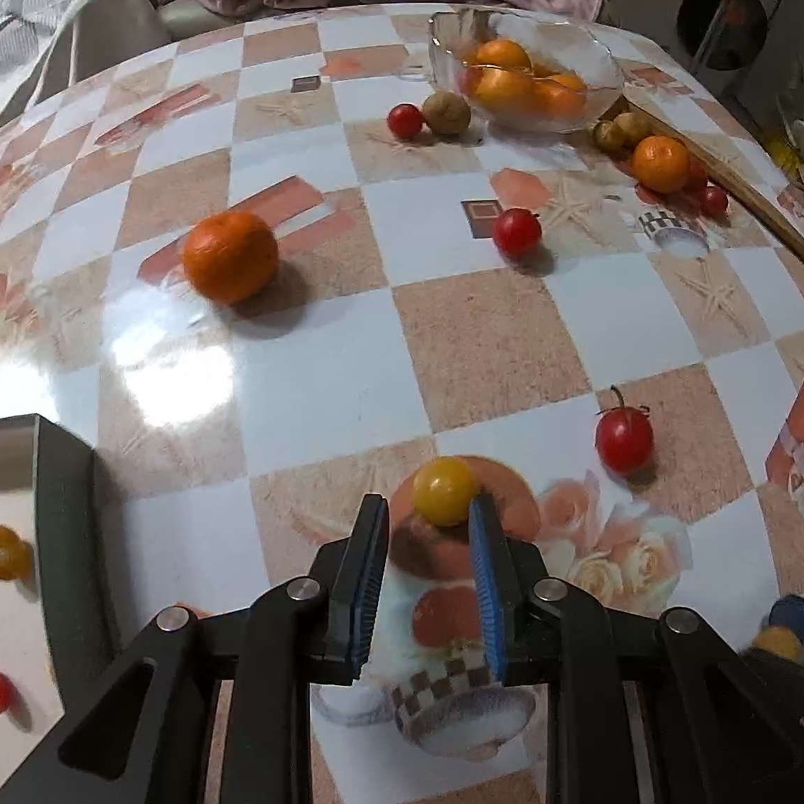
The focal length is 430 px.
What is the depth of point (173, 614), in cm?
6.8
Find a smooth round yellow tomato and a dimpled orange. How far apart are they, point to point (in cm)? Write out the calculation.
Smooth round yellow tomato: at (444, 490), depth ≈ 13.0 cm
Dimpled orange: at (229, 254), depth ≈ 14.0 cm
Difference across the image ≈ 11.1 cm
Depth difference = 14.0 - 13.0 = 1.0 cm
Distance = sqrt(difference across the image^2 + depth difference^2) = sqrt(11.1^2 + 1.0^2) = 11.1 cm
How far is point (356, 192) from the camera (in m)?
0.192
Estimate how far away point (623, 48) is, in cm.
31.5
